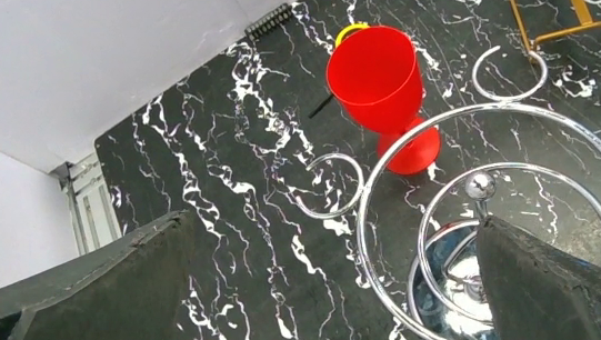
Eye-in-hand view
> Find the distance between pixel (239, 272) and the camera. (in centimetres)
57.7
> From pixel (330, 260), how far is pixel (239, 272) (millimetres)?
114
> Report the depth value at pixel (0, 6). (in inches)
22.7
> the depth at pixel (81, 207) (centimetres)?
75.8
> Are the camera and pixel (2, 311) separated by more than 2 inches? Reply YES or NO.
YES.
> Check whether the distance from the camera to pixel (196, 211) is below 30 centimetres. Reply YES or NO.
NO.
